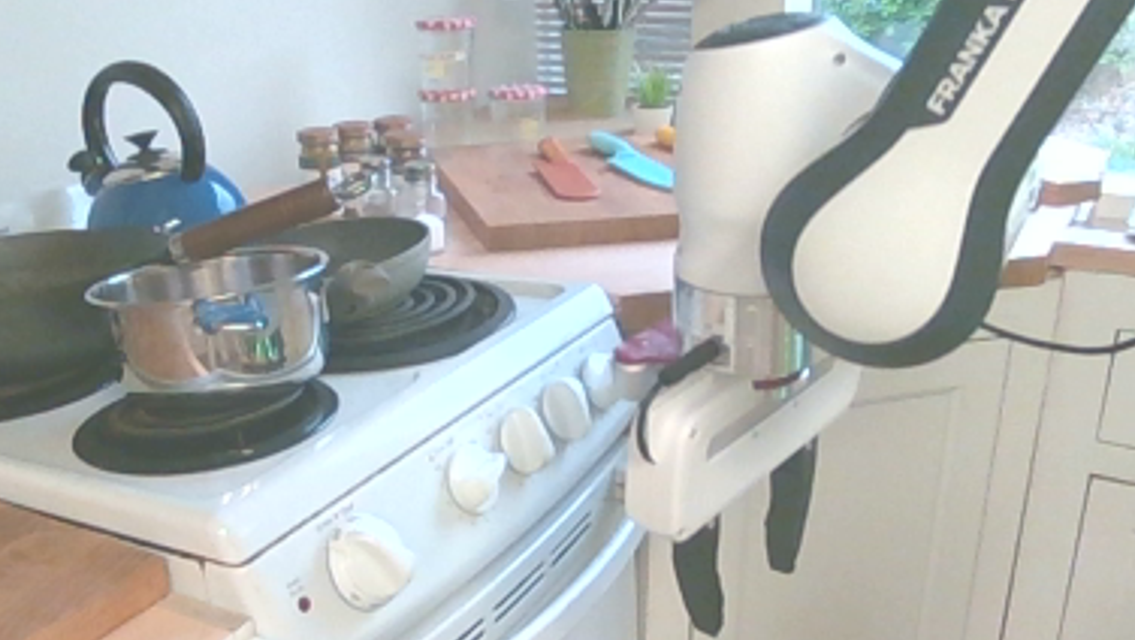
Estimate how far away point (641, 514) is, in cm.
64.8
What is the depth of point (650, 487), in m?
0.64
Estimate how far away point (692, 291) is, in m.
0.64
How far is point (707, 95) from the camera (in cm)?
58.7
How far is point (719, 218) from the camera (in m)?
0.61
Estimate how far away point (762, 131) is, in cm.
57.9
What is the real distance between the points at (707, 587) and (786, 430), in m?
0.10
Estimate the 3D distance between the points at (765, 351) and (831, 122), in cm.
12.3
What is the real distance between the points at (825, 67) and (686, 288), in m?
0.13
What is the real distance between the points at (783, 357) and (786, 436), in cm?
8.3
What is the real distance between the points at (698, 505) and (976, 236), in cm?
22.5
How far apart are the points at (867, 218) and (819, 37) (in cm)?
13.1
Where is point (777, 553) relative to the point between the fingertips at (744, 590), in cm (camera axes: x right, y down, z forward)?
2.7, -2.0, 2.2
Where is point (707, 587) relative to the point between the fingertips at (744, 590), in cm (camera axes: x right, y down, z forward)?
-3.5, -1.1, -5.6
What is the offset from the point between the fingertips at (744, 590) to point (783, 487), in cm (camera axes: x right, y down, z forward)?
2.4, -6.6, -0.3
